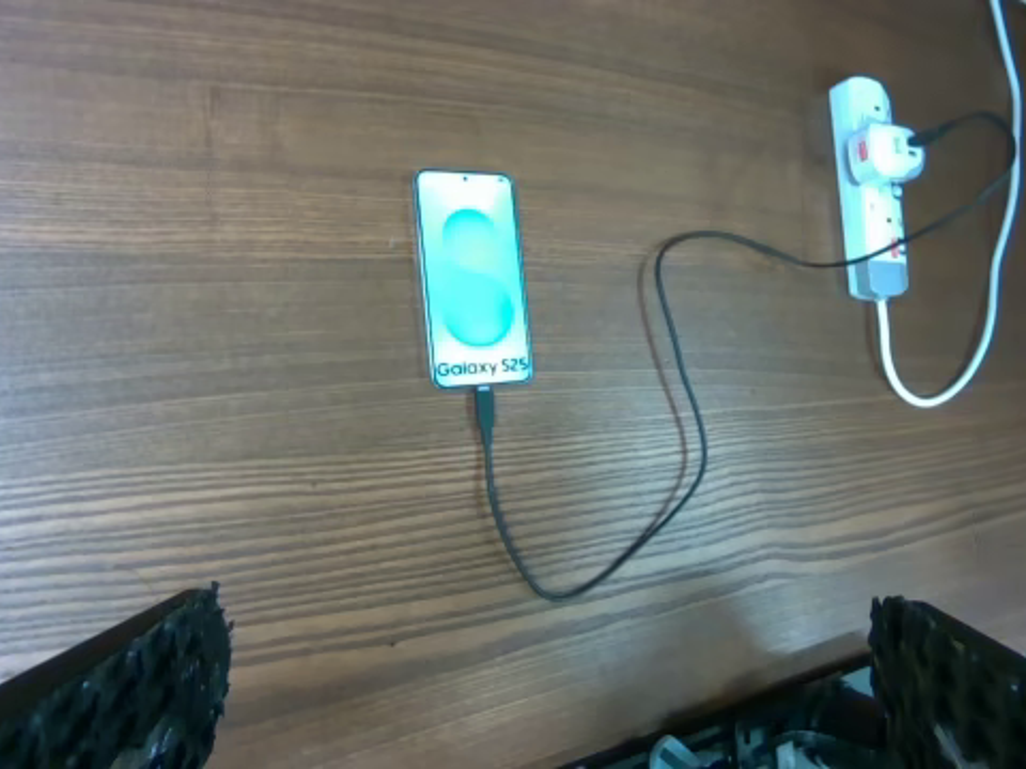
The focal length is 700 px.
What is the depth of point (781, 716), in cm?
53.2
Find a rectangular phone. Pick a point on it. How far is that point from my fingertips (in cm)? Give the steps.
Where the fingertips would meet: pixel (556, 631), depth ≈ 9.5 cm
Rectangular phone: pixel (464, 199), depth ≈ 46.8 cm
Forward = object depth − fingertip depth = 46.8 − 9.5 = 37.3 cm
Right of the fingertips ≈ -6.6 cm
Down from the fingertips ≈ -16.0 cm
Total distance = √(forward² + right² + down²) = √(37.3² + (-6.6)² + (-16.0)²) = 41.1 cm
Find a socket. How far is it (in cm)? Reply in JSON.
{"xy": [858, 99], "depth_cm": 63.6}
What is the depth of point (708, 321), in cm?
56.4
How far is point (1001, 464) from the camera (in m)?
0.730
